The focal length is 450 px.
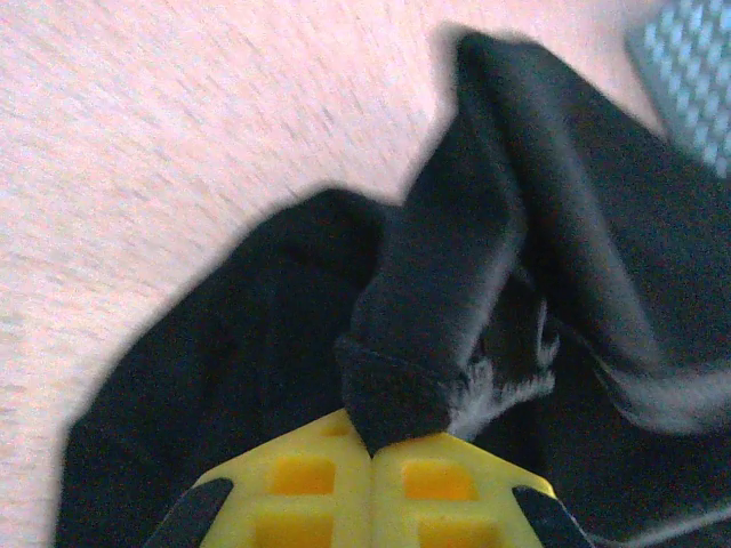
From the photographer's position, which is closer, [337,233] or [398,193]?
[337,233]

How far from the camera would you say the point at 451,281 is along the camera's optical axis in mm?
79

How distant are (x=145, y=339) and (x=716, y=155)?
39.3cm

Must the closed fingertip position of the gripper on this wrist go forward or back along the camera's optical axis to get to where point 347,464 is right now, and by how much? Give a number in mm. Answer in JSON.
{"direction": "back", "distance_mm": 24}

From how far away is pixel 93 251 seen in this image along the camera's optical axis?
0.705 ft

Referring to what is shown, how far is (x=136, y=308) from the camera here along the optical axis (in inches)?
8.40

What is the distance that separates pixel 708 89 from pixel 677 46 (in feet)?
0.136

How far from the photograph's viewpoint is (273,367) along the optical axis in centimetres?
21.5

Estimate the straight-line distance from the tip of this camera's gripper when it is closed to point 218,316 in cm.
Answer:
14.9

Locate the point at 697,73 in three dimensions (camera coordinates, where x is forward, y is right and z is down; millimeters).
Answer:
(316, 238, -144)

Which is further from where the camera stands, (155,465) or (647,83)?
(647,83)

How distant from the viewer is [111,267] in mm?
215

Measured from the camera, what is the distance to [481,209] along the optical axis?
0.080 metres

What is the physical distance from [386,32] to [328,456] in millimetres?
302

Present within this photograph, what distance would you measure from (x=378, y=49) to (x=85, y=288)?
22.9 centimetres

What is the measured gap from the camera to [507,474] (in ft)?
0.214

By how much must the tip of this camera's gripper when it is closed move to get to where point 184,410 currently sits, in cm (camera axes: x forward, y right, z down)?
(11.2, -8.5, 2.9)

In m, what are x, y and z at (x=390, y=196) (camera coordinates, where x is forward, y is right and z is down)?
(0.266, 0.015, -0.046)

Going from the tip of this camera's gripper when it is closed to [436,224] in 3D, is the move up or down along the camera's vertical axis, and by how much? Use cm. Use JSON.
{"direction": "up", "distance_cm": 4.3}

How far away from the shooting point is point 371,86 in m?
0.286

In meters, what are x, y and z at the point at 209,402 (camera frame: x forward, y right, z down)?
(0.209, -0.073, 0.061)

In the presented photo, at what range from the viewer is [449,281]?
0.258 ft

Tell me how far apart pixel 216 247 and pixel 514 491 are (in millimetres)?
201

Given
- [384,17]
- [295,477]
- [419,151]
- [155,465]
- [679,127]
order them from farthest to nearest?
[679,127] > [384,17] > [419,151] > [155,465] > [295,477]

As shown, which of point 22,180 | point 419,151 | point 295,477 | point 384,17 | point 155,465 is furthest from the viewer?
point 384,17

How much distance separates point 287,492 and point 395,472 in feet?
0.060

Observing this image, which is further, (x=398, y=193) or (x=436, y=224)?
(x=398, y=193)
